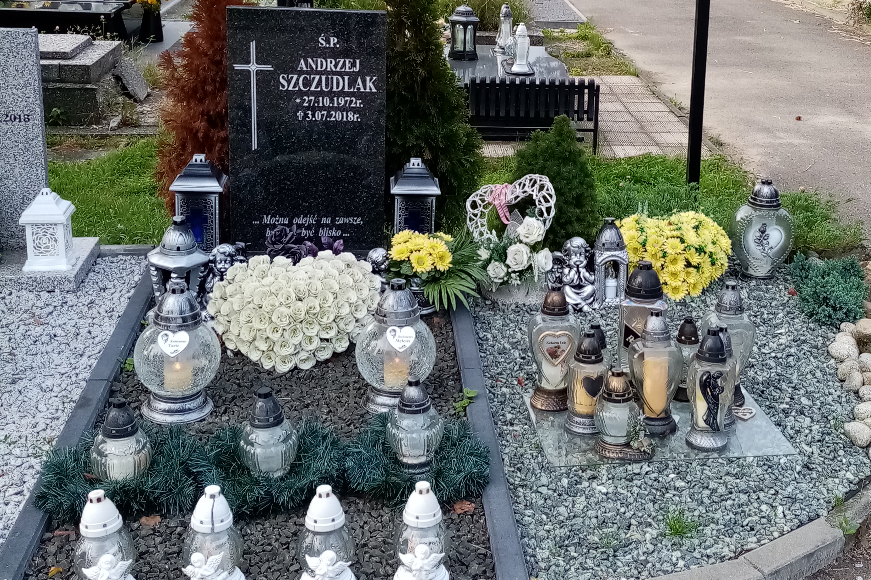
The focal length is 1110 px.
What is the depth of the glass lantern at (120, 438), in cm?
235.9
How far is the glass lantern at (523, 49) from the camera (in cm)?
626.2
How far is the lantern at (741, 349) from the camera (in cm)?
294.2
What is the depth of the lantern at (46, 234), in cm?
358.9
